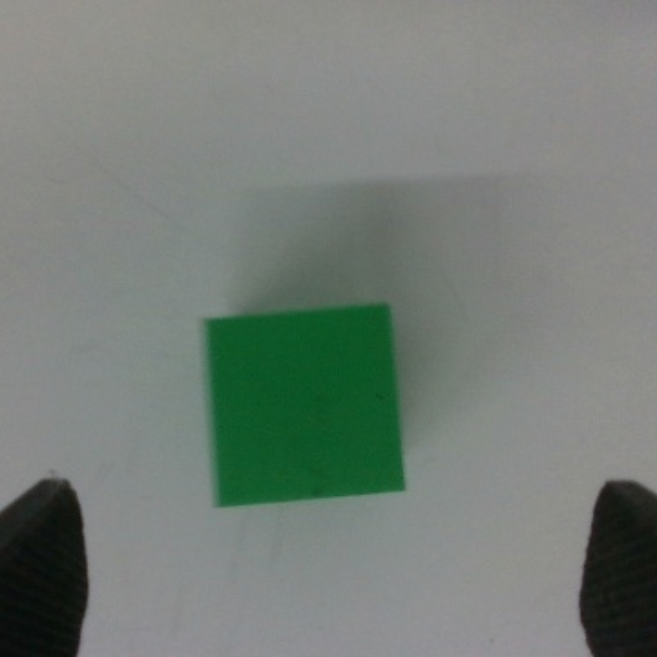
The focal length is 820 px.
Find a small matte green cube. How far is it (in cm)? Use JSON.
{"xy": [298, 364], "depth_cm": 22.1}
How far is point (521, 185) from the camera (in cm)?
26.9
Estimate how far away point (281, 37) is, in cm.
27.0
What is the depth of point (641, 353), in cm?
26.9
